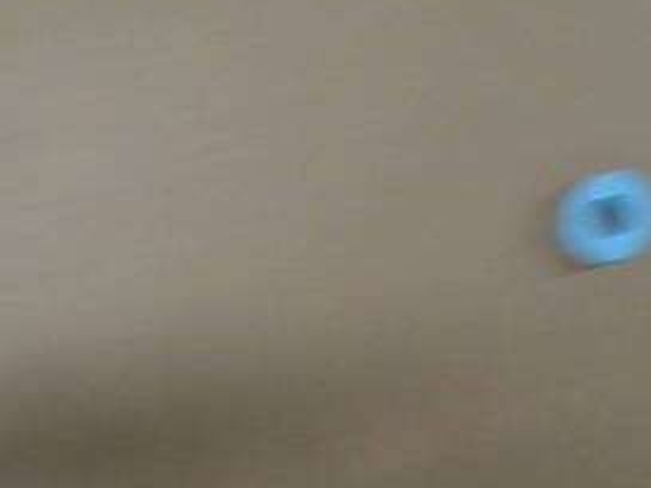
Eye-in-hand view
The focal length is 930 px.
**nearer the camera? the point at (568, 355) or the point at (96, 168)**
The point at (96, 168).

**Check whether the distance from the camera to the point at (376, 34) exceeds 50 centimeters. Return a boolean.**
False

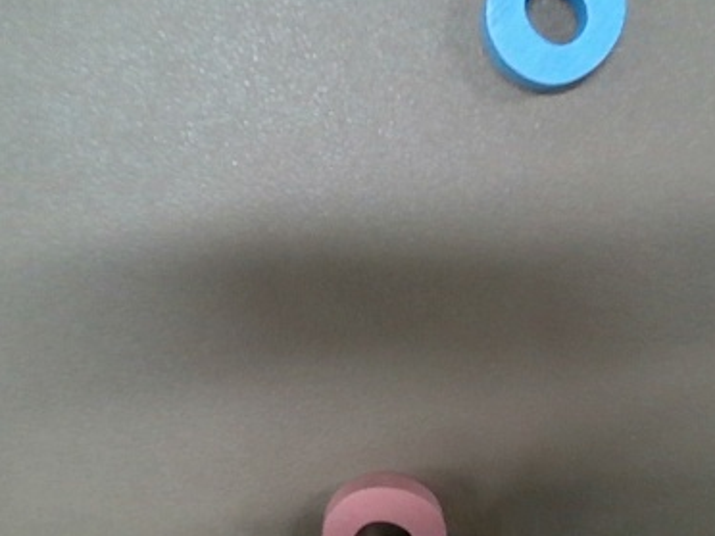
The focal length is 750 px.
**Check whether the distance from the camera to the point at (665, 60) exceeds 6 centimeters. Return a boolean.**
True

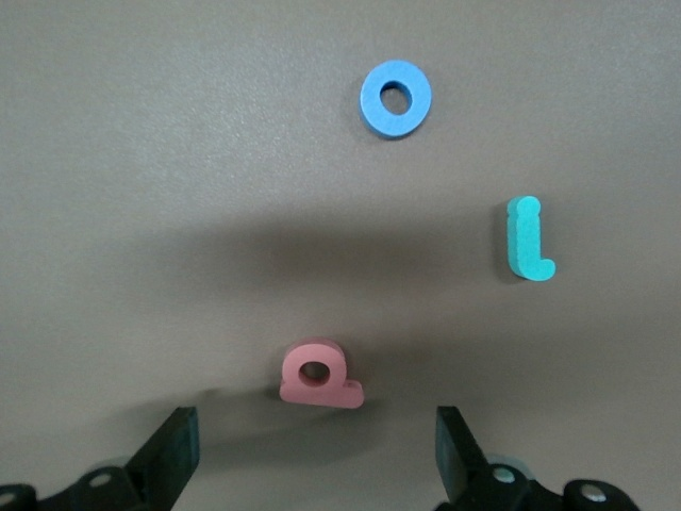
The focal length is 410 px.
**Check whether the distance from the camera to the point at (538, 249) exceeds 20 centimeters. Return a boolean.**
False

